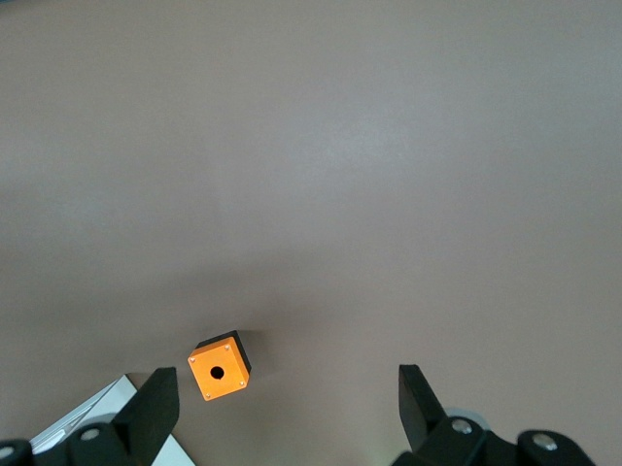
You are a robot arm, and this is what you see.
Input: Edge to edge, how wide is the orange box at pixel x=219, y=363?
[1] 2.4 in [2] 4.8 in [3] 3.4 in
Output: 3
